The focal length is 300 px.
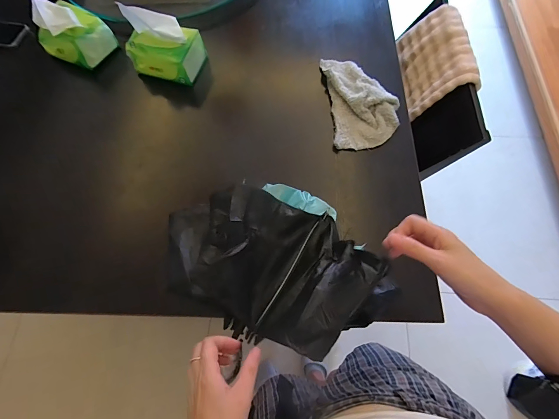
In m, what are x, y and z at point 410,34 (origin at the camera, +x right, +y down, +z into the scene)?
(0.351, -0.468, 0.788)

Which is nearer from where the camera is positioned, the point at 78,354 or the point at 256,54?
the point at 256,54

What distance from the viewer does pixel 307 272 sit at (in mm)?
414

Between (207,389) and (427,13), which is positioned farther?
(427,13)

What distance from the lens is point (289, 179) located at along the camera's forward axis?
73.7 cm

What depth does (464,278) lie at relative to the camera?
0.288 meters

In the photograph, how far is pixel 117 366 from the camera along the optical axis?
4.819 ft

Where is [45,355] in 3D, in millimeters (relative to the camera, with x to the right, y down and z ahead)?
(-993, 622, 1253)

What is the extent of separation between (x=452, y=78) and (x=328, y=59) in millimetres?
273

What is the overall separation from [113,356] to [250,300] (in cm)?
145.2

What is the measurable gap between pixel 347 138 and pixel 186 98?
0.391m

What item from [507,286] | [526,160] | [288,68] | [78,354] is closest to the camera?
[507,286]

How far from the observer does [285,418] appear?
14.91 inches

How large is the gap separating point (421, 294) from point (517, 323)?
18.6 cm

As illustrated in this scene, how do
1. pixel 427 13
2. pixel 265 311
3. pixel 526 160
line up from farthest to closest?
pixel 526 160
pixel 427 13
pixel 265 311

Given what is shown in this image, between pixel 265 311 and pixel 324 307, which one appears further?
pixel 265 311

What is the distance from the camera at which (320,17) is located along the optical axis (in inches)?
28.61

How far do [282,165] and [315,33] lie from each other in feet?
1.053

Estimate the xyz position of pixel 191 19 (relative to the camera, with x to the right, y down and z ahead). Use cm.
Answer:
(-21.4, -46.1, 71.4)

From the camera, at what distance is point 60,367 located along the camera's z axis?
1290 mm

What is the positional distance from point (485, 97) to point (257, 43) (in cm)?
184.2

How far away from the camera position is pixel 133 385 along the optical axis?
1.496m

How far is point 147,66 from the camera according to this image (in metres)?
0.622
